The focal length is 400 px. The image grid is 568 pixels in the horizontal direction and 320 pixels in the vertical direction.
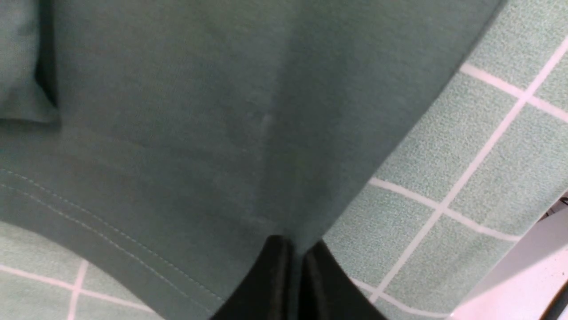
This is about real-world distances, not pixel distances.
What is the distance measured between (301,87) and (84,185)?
0.081 m

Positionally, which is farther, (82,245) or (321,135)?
(82,245)

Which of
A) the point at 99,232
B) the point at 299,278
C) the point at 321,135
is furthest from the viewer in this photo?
the point at 99,232

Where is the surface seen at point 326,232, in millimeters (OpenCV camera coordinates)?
(15, 24, 146)

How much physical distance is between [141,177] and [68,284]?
6.4 centimetres

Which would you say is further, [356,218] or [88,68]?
[356,218]

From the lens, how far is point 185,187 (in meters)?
0.136

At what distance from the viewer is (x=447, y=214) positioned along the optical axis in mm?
149

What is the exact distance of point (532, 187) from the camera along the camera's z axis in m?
0.143

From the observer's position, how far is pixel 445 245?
0.510 ft

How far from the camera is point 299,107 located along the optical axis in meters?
0.121

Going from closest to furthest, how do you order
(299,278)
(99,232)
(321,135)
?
(299,278)
(321,135)
(99,232)

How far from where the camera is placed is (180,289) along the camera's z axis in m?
0.154

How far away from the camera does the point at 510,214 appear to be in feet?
0.487

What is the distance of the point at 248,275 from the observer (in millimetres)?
91

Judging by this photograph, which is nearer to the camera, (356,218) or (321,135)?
(321,135)

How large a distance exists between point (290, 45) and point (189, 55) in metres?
0.030

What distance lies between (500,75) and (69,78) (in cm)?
13.1

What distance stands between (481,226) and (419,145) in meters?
0.044

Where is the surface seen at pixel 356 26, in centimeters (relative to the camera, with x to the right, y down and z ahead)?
(1.9, -3.8, 10.9)

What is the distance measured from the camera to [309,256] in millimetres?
100

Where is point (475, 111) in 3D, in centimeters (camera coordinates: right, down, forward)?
(6.1, -1.7, 13.0)

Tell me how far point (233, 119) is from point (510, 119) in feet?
0.294
